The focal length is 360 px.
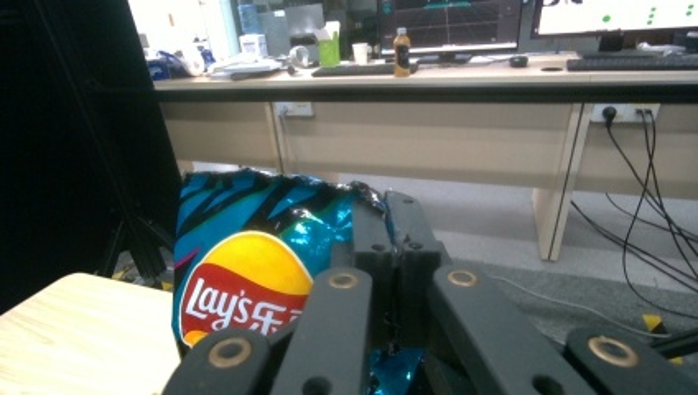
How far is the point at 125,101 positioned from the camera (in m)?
1.176

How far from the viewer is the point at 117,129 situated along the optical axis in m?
1.260

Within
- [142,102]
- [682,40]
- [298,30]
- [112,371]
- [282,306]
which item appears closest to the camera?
[282,306]

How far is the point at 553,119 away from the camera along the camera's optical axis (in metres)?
1.221

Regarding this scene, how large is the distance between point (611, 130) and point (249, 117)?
4.489 feet

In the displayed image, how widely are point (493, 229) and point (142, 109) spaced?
153.7 centimetres

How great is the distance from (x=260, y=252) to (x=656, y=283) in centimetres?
169.5

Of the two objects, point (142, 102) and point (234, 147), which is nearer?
point (142, 102)

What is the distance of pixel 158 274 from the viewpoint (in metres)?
1.522

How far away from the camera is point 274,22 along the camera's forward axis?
136.47 inches

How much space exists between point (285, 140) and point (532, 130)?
989mm

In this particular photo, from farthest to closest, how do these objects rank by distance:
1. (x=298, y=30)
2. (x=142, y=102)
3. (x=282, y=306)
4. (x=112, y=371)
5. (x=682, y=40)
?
(x=298, y=30) → (x=682, y=40) → (x=142, y=102) → (x=112, y=371) → (x=282, y=306)

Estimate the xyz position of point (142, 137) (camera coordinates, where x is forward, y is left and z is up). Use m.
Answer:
(1.259, 0.728, 0.215)

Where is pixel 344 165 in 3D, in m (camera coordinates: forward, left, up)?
(1.566, 0.016, 0.143)

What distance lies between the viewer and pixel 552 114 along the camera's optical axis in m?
1.216

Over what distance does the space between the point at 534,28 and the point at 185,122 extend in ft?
5.157

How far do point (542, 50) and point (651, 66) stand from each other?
1.510 ft

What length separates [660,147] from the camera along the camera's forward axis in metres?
1.133

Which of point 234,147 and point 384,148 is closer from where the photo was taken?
point 384,148

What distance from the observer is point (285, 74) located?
1.552 metres

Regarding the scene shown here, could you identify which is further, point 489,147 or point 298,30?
point 298,30

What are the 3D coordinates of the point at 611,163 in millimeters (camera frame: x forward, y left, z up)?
(1212, -896, 118)

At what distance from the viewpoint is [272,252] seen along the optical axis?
0.117 meters
